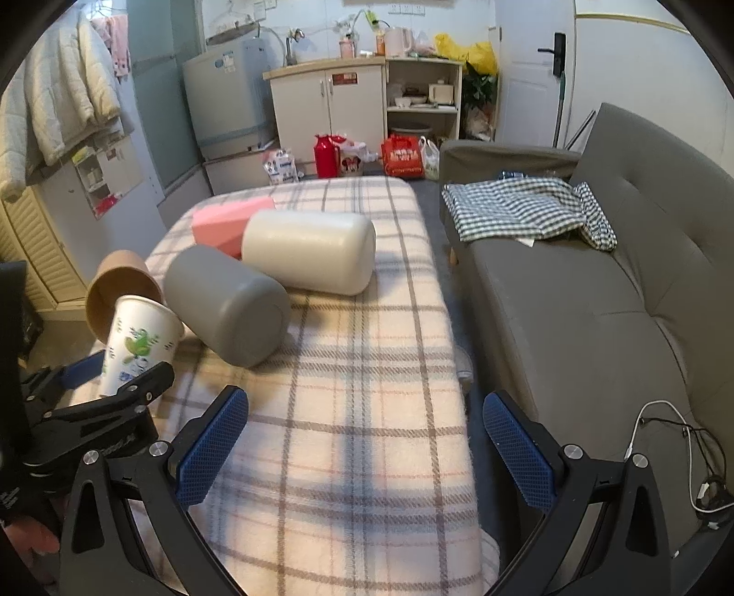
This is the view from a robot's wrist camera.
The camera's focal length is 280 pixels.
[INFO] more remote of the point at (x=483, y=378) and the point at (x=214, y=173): the point at (x=214, y=173)
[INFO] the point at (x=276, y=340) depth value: 205mm
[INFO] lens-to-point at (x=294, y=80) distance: 1288mm
